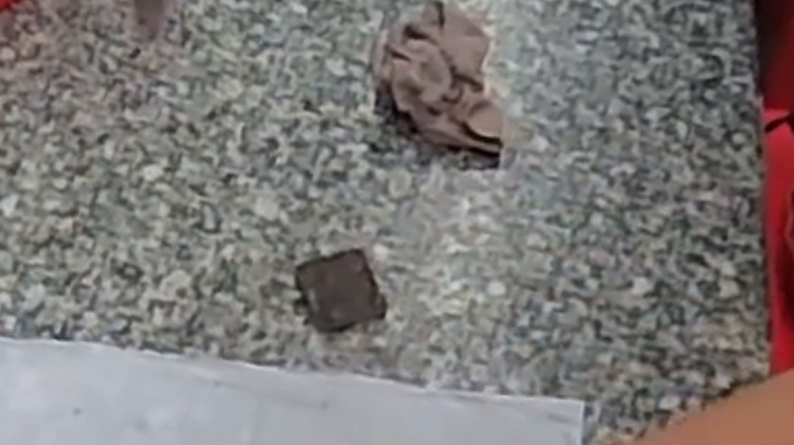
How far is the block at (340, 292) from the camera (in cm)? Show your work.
Edges: (319, 254), (351, 331)
Real span ≈ 3.1 cm
Span in pixels = √((351 − 319)² + (331 − 254)²) = 83 px
Focal length ≈ 1280 px
Depth = focal length × real span ÷ span in pixels = 1280 × 3.1 ÷ 83 = 47.8 cm
